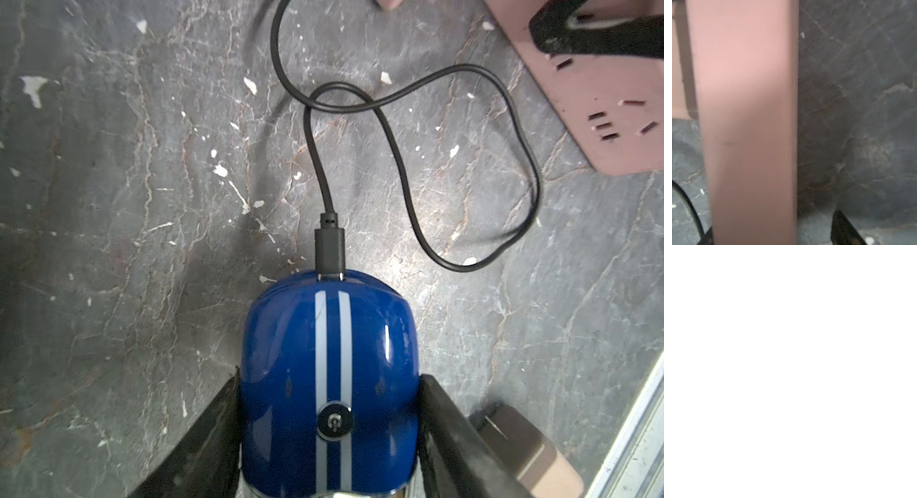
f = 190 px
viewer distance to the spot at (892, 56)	8.3 cm
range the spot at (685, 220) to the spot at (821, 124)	11.1 cm
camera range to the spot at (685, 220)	12.6 cm
